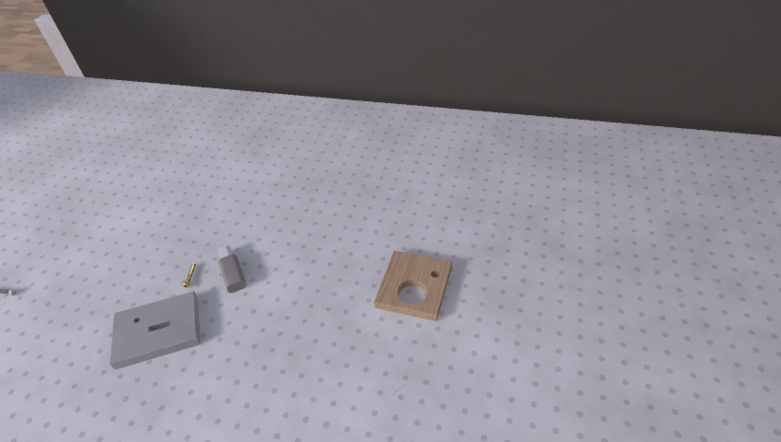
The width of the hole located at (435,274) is 8 mm.
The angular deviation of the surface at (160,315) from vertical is 90°.
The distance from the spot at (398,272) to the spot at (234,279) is 147 mm.
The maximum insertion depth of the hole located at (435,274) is 5 mm.
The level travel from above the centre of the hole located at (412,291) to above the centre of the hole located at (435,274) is 27 mm.
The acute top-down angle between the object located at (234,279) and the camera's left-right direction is 65°.
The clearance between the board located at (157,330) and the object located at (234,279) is 26 mm.
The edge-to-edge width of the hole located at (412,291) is 26 mm.
